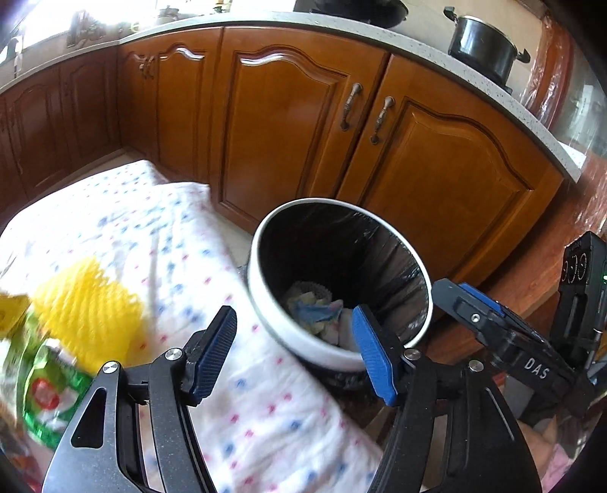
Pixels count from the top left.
Tell me the distance from the camera to the spot at column 148, row 236. 21.4 cm
Which sits closer to the camera, the spot at column 318, row 261 or the spot at column 213, row 276, in this frame? the spot at column 213, row 276
Depth-wise, how much farther is the spot at column 341, row 288 than the spot at column 331, row 391? 18.0 cm
Depth-wise, which is further back, the spot at column 120, row 261 or the spot at column 232, row 215? the spot at column 232, row 215
Say how far the spot at column 232, row 215 is from the spot at column 148, row 236. 61.7 cm
Estimate the real-world distance between the spot at column 341, row 288 and the spot at column 213, row 276. 21.4 cm
